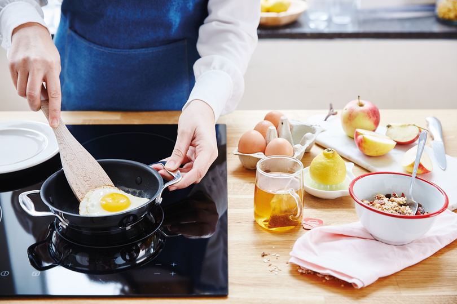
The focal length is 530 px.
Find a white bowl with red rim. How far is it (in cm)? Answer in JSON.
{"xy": [392, 220], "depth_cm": 76.0}
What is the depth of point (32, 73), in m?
0.918
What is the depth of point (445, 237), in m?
0.804
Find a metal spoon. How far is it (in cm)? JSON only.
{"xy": [414, 170], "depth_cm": 81.6}
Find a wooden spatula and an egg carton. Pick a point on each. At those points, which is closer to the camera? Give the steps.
Wooden spatula: at (77, 161), depth ≈ 89.4 cm
Egg carton: at (287, 134), depth ≈ 106.8 cm
Compare the depths: 89.4 < 106.8
Closer: wooden spatula
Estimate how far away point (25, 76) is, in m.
0.933
